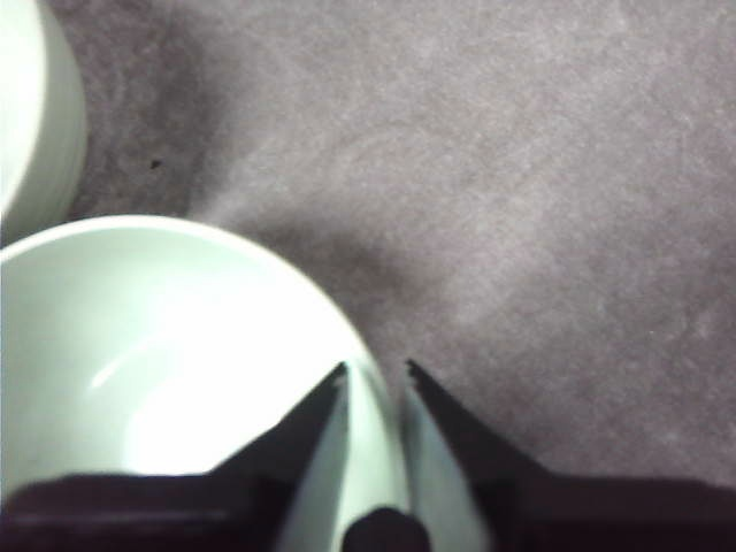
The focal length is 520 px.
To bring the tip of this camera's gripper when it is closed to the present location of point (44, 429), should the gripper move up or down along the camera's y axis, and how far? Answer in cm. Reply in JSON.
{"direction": "down", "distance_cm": 1.9}

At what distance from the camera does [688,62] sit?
0.18 metres

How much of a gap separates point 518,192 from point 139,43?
14.6 centimetres

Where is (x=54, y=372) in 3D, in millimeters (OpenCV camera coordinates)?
(-93, 28, 150)

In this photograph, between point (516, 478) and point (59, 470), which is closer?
point (516, 478)

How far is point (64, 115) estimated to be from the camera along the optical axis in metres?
0.14

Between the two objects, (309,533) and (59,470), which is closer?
(309,533)

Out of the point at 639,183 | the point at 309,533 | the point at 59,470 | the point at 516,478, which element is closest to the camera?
the point at 516,478

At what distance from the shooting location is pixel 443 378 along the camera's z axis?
6.71 inches

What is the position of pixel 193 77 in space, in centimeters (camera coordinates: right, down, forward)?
(-6.6, -7.1, 18.6)

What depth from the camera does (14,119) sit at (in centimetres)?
18.5

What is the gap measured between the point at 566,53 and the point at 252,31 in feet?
0.37

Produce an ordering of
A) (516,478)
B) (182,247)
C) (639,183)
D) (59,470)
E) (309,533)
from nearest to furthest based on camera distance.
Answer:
(516,478) < (309,533) < (182,247) < (59,470) < (639,183)

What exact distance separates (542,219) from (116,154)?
150 millimetres

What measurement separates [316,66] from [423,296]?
90 mm

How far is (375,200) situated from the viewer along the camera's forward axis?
0.585ft

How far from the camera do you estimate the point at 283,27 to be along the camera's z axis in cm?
18.7

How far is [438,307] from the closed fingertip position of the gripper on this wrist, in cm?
4.7

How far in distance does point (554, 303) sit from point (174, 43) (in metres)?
0.16

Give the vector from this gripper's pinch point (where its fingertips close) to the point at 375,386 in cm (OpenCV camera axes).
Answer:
(0.0, -0.1, -2.0)

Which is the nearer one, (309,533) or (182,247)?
(309,533)

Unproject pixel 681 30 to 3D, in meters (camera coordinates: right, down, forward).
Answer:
(0.106, -0.085, 0.181)

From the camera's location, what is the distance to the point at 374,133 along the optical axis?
181 millimetres

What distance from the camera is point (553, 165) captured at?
17.7cm

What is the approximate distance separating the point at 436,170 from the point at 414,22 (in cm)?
5.5

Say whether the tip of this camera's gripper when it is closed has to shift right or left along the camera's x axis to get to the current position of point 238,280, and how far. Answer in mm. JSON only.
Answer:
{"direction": "left", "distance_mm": 38}

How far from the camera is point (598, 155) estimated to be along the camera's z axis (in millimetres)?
177
